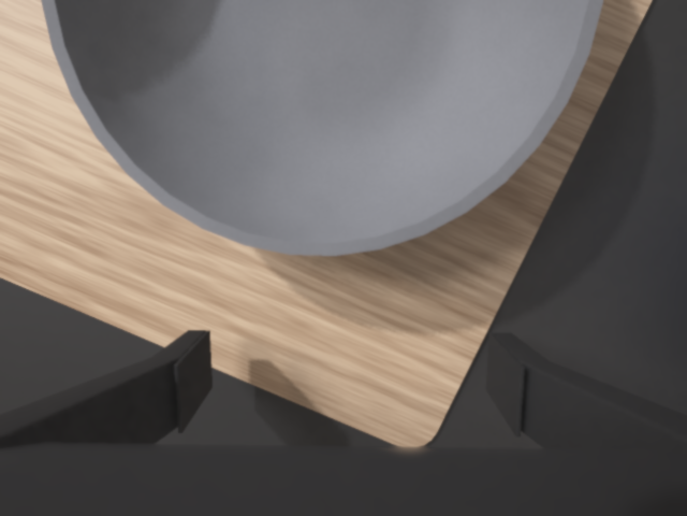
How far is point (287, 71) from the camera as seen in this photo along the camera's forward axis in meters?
0.127

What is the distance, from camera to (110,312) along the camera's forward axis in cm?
14.3

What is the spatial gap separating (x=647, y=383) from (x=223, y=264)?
0.133 m

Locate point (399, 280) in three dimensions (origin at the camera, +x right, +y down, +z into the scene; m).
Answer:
(0.017, 0.007, 0.138)

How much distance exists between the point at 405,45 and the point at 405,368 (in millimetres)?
92

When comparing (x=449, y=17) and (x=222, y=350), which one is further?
(x=222, y=350)

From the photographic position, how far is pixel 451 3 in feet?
0.399

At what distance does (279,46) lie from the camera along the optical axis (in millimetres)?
126

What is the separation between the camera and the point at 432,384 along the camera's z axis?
14.2 centimetres

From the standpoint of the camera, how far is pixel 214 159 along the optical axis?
121 mm

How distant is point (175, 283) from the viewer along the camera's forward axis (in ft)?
0.463

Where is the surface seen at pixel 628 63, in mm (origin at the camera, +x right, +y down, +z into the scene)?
(78, -53, 128)

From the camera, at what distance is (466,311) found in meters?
0.138

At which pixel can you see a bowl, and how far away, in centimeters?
(320, 106), 12.8 centimeters

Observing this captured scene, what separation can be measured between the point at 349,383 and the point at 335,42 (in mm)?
98

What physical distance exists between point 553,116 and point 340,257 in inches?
2.62
